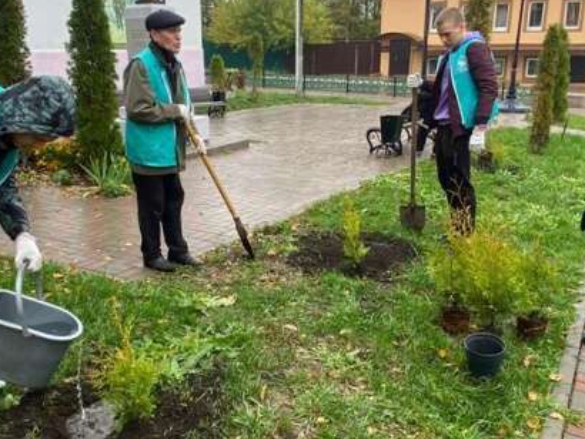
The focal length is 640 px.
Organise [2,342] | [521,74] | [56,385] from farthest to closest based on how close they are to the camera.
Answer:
[521,74] > [56,385] > [2,342]

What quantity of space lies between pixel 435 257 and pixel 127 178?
4.53 meters

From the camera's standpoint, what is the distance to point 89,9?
25.0 feet

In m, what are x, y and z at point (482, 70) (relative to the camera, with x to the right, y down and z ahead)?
(1.56, -1.24, 5.38)

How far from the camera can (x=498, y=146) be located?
9298mm

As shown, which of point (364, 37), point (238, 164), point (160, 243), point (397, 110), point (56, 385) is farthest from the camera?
point (364, 37)

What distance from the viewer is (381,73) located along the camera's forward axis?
117ft

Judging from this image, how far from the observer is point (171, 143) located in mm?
4513

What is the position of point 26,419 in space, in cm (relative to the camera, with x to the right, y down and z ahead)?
(-115, 86, 268)

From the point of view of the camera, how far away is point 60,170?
7825mm

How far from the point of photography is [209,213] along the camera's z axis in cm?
630

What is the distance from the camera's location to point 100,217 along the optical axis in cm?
614

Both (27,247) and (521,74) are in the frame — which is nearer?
(27,247)

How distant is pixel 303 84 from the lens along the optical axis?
28138 millimetres

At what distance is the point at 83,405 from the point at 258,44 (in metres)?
20.9

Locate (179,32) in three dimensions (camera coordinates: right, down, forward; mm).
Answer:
(-810, -1322, 4455)

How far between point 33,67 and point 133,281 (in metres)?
9.76

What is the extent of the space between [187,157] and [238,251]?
4646mm

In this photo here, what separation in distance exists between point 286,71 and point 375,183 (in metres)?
29.9

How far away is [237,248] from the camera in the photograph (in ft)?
17.1

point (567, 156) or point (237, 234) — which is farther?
point (567, 156)

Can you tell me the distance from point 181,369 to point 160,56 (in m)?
2.38

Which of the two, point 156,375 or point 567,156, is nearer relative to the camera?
point 156,375
